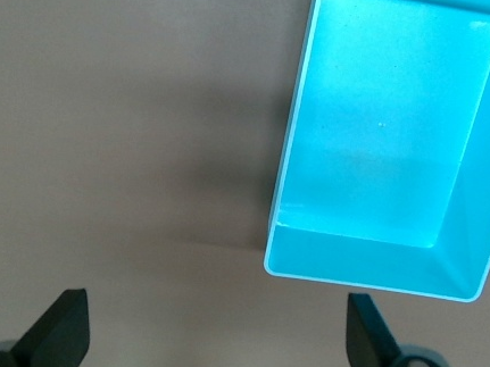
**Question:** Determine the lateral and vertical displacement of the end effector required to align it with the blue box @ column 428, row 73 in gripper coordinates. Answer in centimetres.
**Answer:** The gripper should go 21.8cm right and 10.1cm up.

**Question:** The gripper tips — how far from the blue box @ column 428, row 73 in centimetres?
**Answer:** Looks like 42.6cm.

